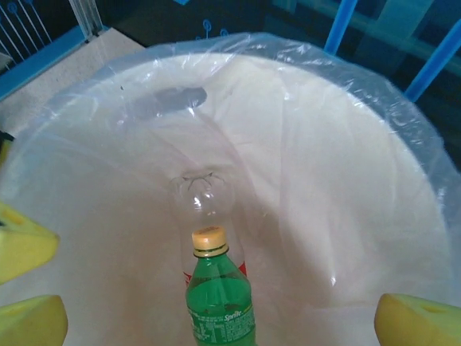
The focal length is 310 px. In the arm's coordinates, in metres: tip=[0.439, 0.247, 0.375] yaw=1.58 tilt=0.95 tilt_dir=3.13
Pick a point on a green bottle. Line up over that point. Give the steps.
Green bottle: at (218, 292)
Going straight down, the gripper lands at: (213, 344)
Gap right in the image ≈ 0.004 m
Gap up in the image ≈ 0.040 m
Image right, in the arm's axes = (cos(yaw), sin(yaw)) = (cos(1.58), sin(1.58)) = (-0.009, 1.000)
Image up, in the arm's axes = (-sin(yaw), cos(yaw)) = (-1.000, -0.009)
Move = gap right * image right + gap up * image up = 0.004 * (-0.009, 1.000) + 0.040 * (-1.000, -0.009) = (-0.040, 0.004) m
Target = tip + move = (0.439, 0.247) + (-0.040, 0.004) = (0.399, 0.251) m
Length of the move = sqrt((-0.040)^2 + 0.004^2) = 0.040 m
Lined up to begin with (within 0.02 m)? 0.040 >= 0.02, so no
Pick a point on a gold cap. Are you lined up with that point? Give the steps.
Gold cap: at (209, 239)
Going straight down, the gripper lands at: (213, 344)
Gap right in the image ≈ -0.003 m
Gap up in the image ≈ 0.081 m
Image right, in the arm's axes = (cos(yaw), sin(yaw)) = (cos(1.58), sin(1.58)) = (-0.009, 1.000)
Image up, in the arm's axes = (-sin(yaw), cos(yaw)) = (-1.000, -0.009)
Move = gap right * image right + gap up * image up = -0.003 * (-0.009, 1.000) + 0.081 * (-1.000, -0.009) = (-0.081, -0.004) m
Target = tip + move = (0.439, 0.247) + (-0.081, -0.004) = (0.358, 0.243) m
Length of the move = sqrt((-0.081)^2 + (-0.004)^2) = 0.081 m
Lined up (within 0.02 m)? 0.081 >= 0.02, so no
